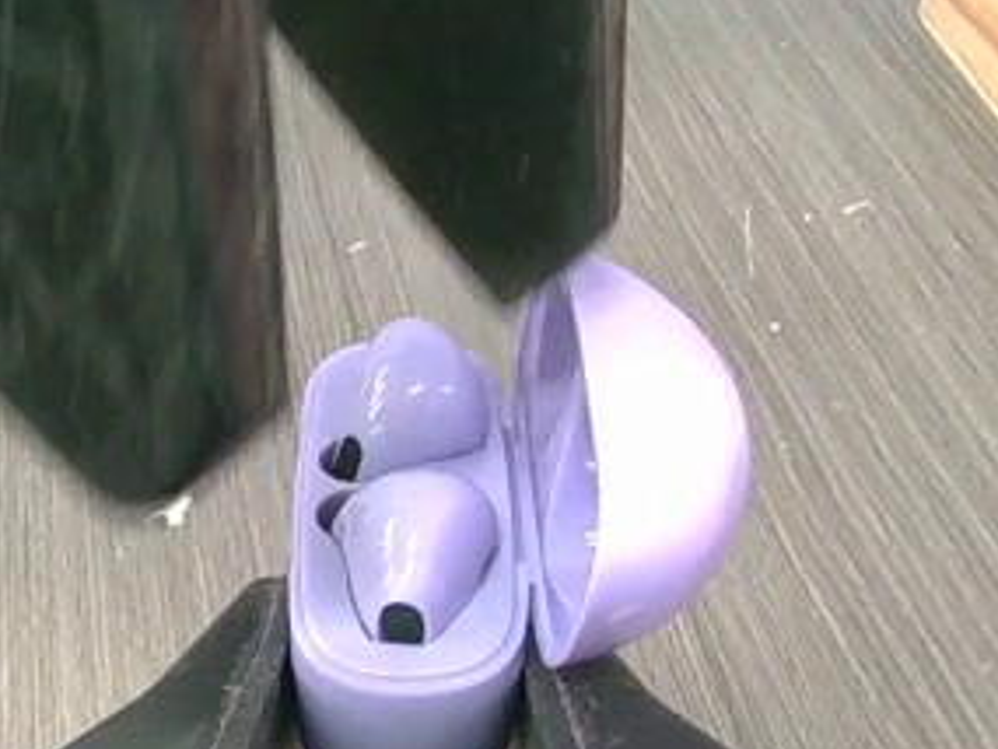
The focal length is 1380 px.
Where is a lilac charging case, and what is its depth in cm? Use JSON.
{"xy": [611, 467], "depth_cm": 10.8}
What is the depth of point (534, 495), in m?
0.126
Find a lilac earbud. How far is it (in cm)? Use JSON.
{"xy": [425, 407], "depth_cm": 12.8}
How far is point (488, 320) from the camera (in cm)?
43.0
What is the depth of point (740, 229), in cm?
45.3
